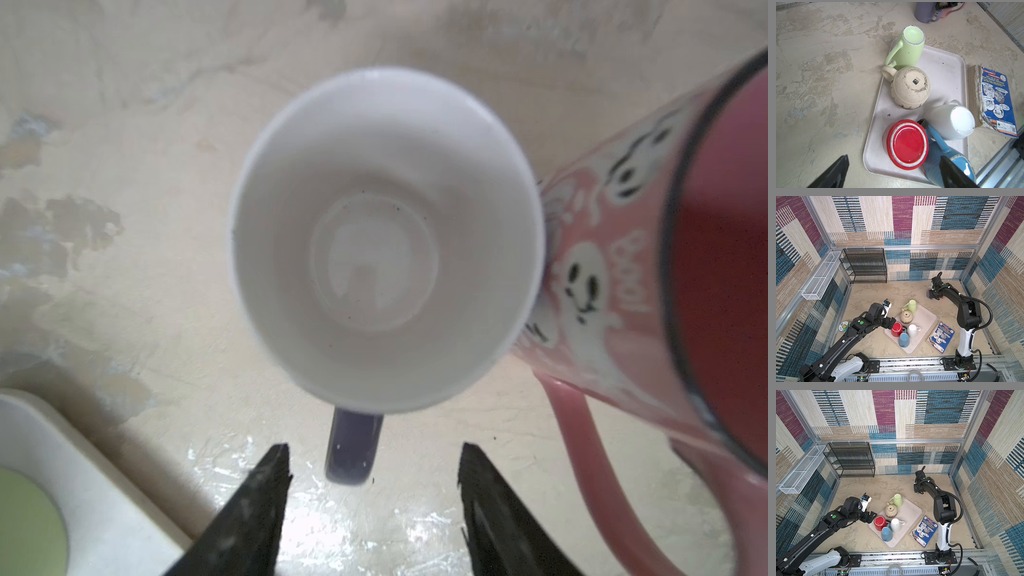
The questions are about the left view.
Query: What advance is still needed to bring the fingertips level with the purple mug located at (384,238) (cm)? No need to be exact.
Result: 10 centimetres
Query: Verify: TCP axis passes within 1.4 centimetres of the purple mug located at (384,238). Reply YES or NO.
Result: NO
